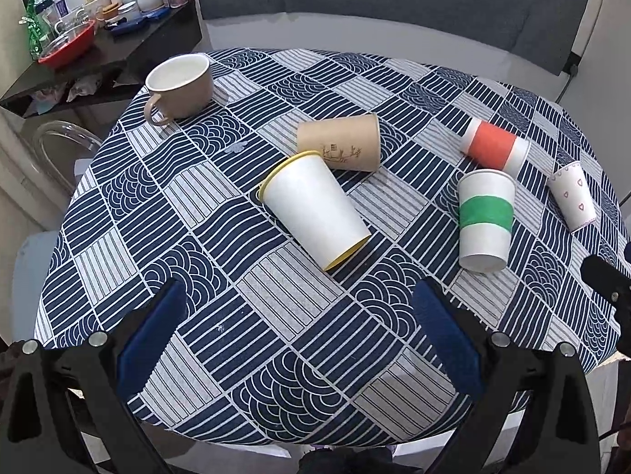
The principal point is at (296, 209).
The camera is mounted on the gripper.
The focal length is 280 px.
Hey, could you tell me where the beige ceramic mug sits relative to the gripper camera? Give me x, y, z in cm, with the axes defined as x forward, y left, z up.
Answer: [32.1, 15.1, 14.8]
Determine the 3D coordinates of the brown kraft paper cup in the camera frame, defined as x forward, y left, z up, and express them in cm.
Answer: [27.9, -4.4, 6.0]
